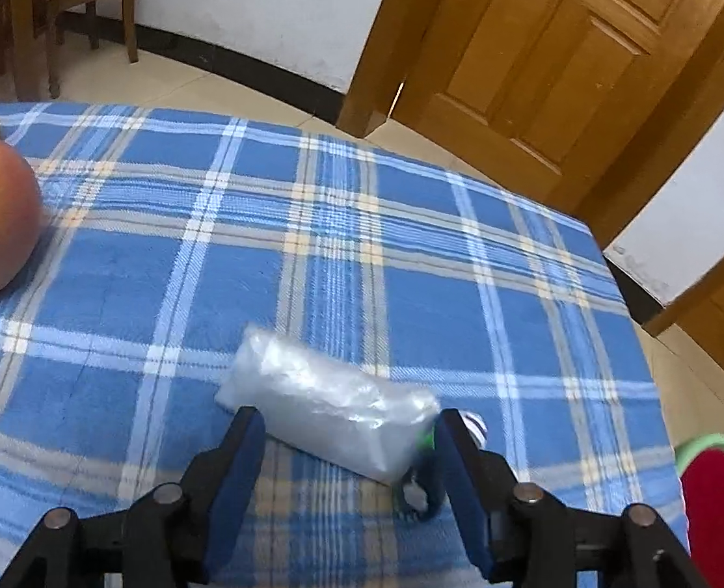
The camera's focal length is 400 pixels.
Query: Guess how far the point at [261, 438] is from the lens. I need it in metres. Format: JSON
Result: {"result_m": 0.112}
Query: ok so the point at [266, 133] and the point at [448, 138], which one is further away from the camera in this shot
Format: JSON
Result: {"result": "point at [448, 138]"}
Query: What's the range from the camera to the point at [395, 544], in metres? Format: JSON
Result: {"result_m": 0.121}
